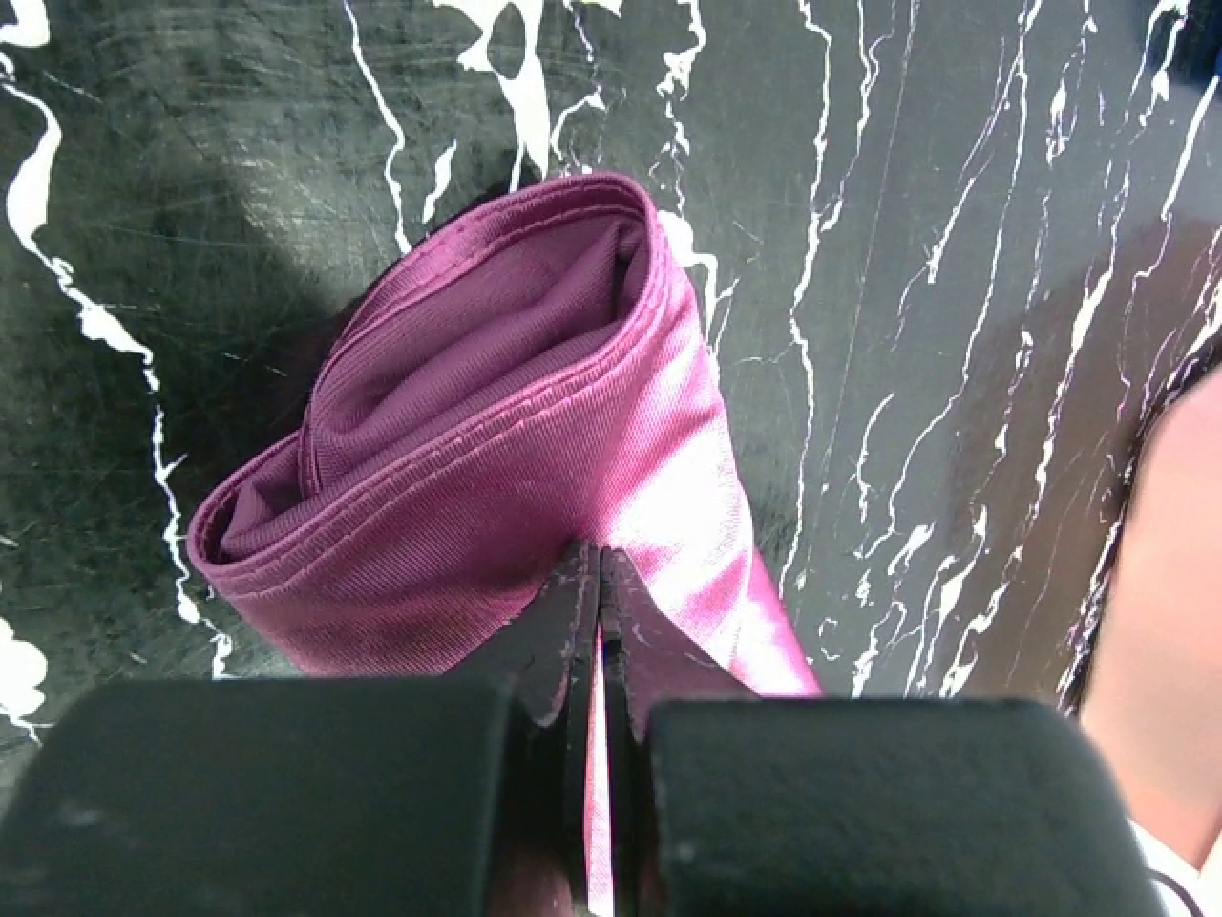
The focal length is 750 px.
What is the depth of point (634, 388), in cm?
12.5
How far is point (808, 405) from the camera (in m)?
0.185
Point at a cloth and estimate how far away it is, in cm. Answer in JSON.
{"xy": [516, 402], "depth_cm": 11.3}
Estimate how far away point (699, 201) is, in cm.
14.2
